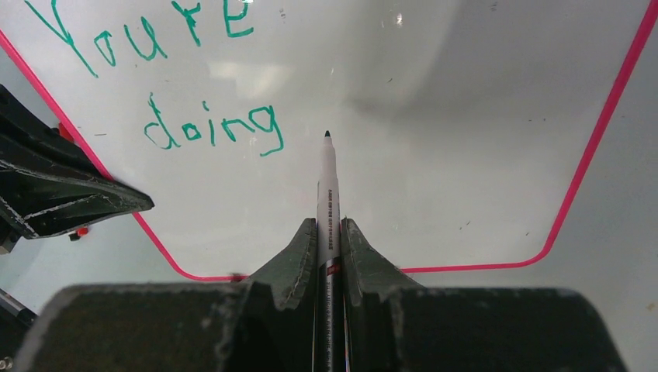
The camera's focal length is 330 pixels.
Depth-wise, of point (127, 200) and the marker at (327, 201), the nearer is the marker at (327, 201).
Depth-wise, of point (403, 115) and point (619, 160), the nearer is point (403, 115).
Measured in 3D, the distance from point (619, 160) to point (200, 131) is 33.9 cm.
